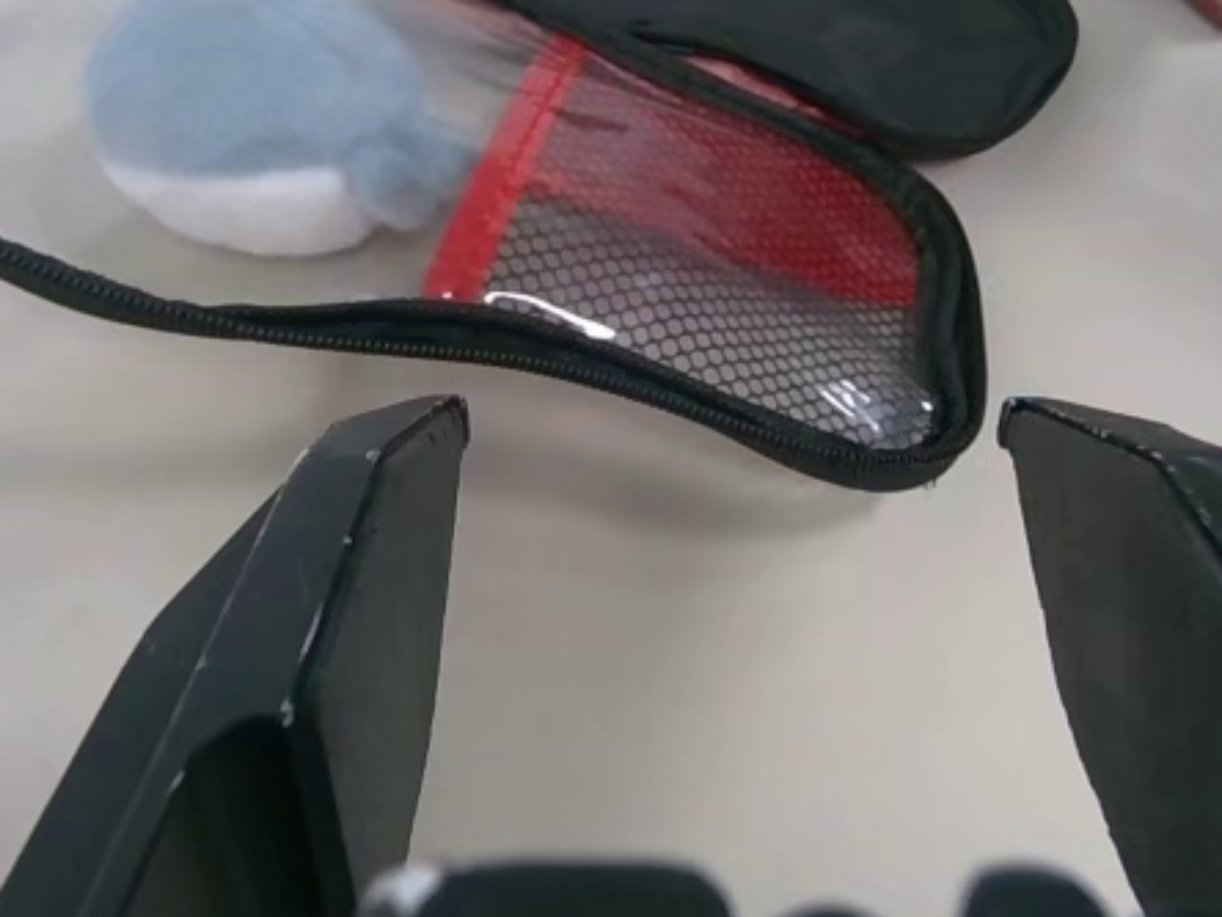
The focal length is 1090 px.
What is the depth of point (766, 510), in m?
0.224
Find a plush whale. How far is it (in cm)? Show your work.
Position in the image: (251, 114)
Opposite edges: (181, 233), (361, 7)
Span in the image = √((361 − 181)² + (233 − 7)²) = 289 px
Actual span ≈ 6.5 cm
Distance from the camera = focal length × actual span ÷ span in the image = 1090 × 6.5 ÷ 289 = 24.5 cm
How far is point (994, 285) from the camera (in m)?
0.265
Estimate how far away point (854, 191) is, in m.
0.265
